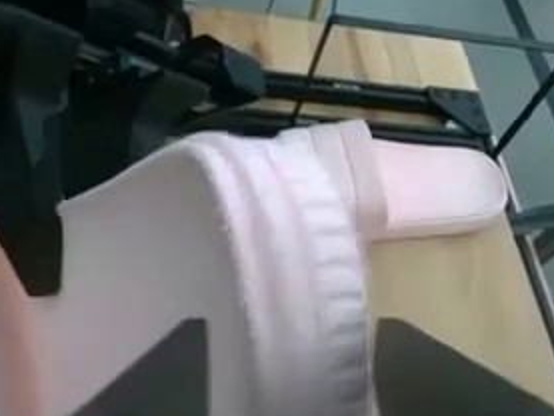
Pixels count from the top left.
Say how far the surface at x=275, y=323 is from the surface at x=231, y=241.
1.6 centimetres

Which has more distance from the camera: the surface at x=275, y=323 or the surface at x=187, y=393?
The surface at x=275, y=323

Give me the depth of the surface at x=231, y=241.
11.0 centimetres

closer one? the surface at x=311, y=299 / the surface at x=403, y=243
The surface at x=311, y=299

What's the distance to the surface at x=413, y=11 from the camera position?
237.4 centimetres

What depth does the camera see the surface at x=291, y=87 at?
66.1 centimetres

